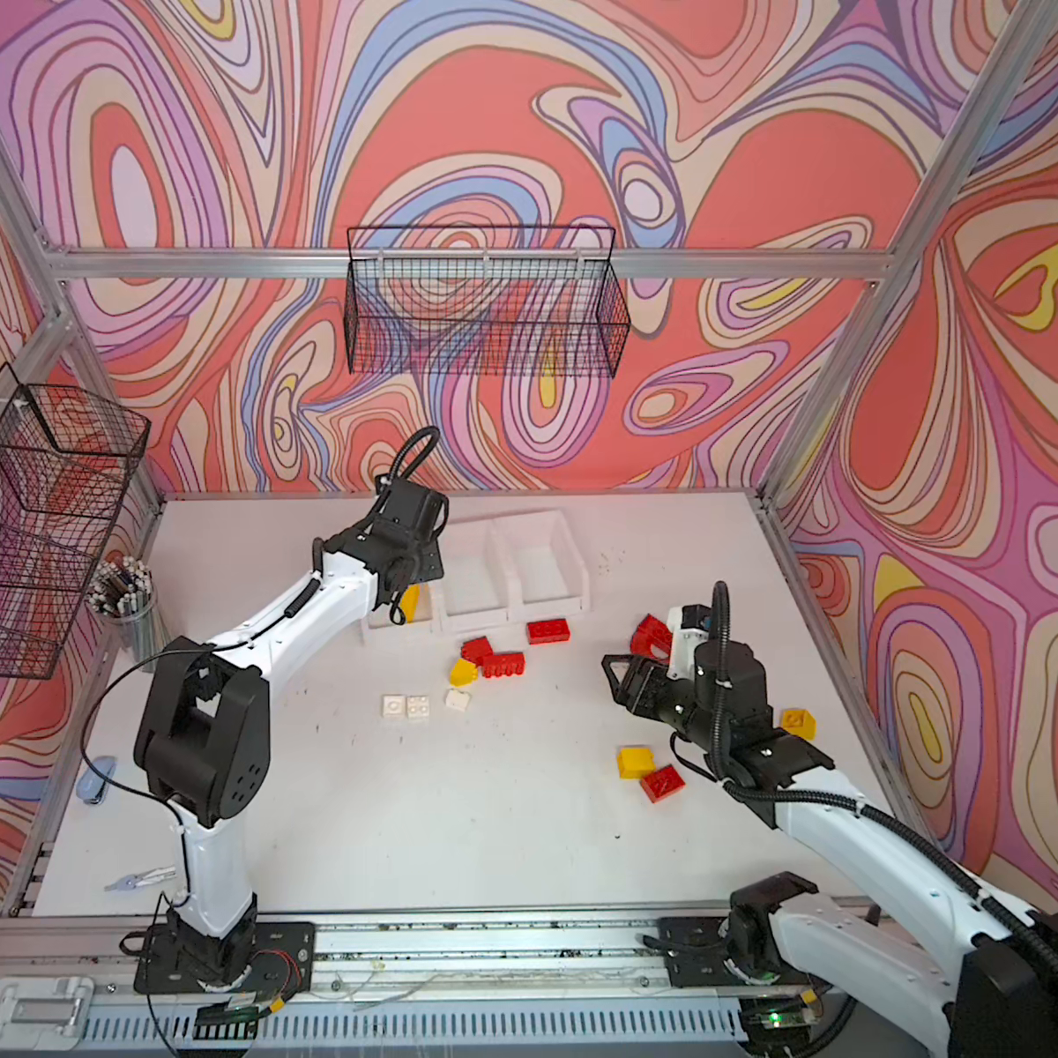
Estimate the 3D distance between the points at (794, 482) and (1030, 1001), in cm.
98.1
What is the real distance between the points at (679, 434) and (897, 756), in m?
0.62
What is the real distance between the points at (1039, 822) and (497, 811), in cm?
61.0
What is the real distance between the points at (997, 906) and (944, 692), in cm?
50.4
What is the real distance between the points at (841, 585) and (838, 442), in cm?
24.3
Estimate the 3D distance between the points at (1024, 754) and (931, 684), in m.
0.15
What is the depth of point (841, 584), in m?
1.07
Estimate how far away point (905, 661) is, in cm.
92.1
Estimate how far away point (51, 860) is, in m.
0.82
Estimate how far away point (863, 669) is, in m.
1.03
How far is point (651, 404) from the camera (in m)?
1.15
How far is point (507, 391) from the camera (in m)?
1.13
